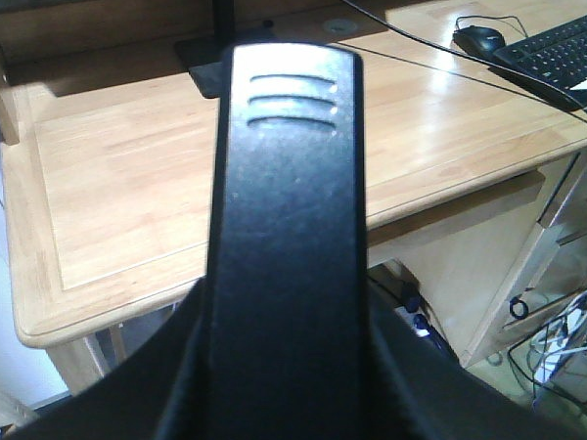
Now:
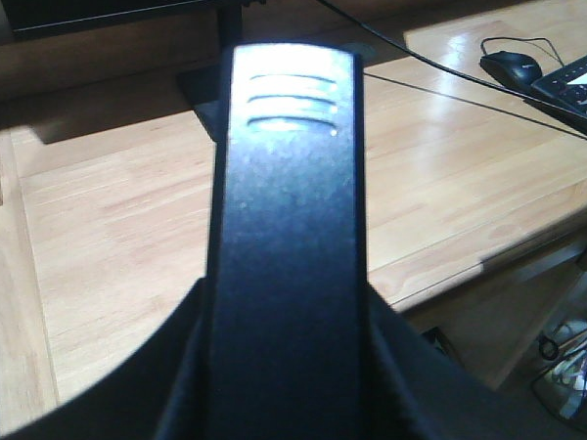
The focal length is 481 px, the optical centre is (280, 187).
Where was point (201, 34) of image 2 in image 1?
[197, 7]
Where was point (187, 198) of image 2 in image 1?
[178, 141]
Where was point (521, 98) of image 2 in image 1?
[485, 66]
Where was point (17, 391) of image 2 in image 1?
[29, 277]
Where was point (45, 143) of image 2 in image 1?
[56, 96]
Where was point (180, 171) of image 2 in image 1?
[173, 120]
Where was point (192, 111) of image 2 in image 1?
[186, 73]
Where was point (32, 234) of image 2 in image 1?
[44, 165]
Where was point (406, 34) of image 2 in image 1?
[388, 12]
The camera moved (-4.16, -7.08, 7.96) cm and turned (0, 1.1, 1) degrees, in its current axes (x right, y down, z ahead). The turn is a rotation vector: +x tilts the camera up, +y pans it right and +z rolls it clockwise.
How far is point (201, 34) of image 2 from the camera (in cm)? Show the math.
In image 1: (197, 7)
Lens distortion: small
Corrected for the turn = (197, 7) rotated by (0, -1.1, -1) degrees = (184, 8)
Shift in y = 8 - 34 = -26 px
Pixels from centre = 8 - 187 = -179 px
Depth = (focal length × move down - pixels from centre × move ahead) / shift = (481 × (-7.08) - (-179) × 7.96) / (-26) = (-3405.48 - (-1424.84)) / (-26) = -1980.64 / (-26) = 76.2 cm
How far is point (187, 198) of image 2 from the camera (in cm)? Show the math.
In image 1: (178, 141)
Lens distortion: small
Corrected for the turn = (178, 141) rotated by (0, -1.1, -1) degrees = (168, 143)
Shift in y = 143 - 198 = -55 px
Pixels from centre = 143 - 187 = -44 px
Depth = (focal length × move down - pixels from centre × move ahead) / shift = (481 × (-7.08) - (-44) × 7.96) / (-55) = (-3405.48 - (-350.24)) / (-55) = -3055.24 / (-55) = 55.5 cm
